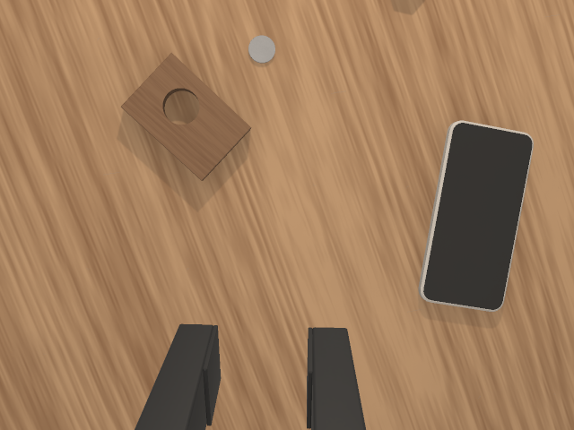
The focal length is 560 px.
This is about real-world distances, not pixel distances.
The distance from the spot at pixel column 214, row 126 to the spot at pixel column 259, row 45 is 7.3 cm.
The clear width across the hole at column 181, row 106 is 2.7 cm.
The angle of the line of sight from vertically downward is 7°.
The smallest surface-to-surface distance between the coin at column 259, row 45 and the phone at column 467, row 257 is 15.1 cm.
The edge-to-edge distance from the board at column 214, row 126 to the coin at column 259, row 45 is 4.0 cm.
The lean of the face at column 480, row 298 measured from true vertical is 90°.
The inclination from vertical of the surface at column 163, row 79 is 90°.
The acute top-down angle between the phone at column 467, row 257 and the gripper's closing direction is 81°.
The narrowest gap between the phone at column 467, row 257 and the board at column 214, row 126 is 15.5 cm.
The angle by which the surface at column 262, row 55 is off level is 0°.
